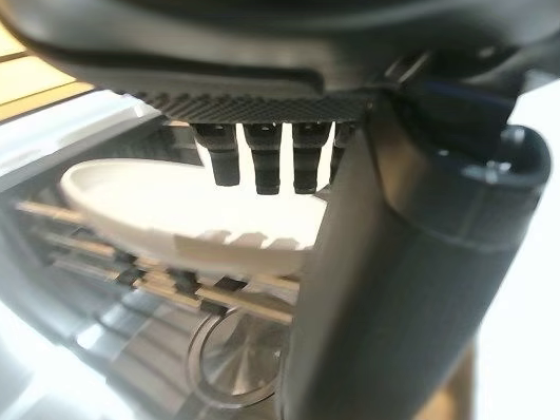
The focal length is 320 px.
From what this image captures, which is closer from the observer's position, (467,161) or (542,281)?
(467,161)

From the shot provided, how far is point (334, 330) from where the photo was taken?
7.3cm

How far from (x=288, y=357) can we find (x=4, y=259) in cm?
35.6

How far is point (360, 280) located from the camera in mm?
65

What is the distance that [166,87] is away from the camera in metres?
0.063

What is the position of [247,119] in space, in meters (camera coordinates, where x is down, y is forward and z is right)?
(-0.023, 0.084, -0.008)

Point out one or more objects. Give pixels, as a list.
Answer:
- plate (163, 211)

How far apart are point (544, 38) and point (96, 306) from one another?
48.8cm

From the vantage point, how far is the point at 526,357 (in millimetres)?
121

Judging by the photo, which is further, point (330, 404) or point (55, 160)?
point (55, 160)

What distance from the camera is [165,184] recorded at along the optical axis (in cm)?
26.6

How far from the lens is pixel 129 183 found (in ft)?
0.829

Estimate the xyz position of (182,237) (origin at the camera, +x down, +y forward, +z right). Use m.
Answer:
(0.011, 0.130, -0.038)

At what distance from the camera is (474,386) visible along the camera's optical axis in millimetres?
117

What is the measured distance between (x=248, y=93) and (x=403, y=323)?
0.057 metres

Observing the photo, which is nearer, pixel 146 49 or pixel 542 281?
pixel 146 49

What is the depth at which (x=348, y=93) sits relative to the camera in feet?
0.204

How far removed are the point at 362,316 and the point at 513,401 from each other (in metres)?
0.095
